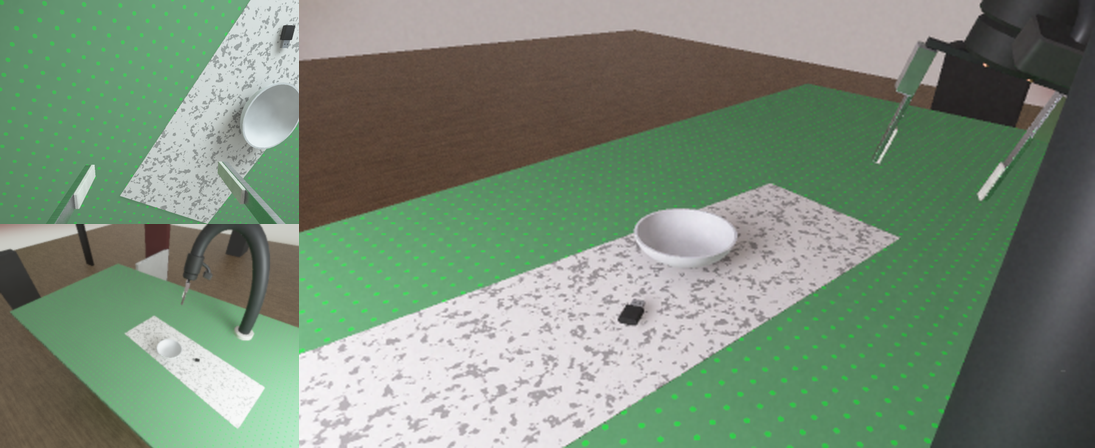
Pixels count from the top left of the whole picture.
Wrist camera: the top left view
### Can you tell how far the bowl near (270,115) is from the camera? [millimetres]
328 millimetres.

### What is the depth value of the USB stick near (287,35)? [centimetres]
27.9 centimetres.

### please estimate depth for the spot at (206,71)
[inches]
10.8 inches.

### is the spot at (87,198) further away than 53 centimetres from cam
No.

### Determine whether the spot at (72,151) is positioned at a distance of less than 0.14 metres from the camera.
No.

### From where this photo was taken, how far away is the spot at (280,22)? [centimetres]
27.8 centimetres.

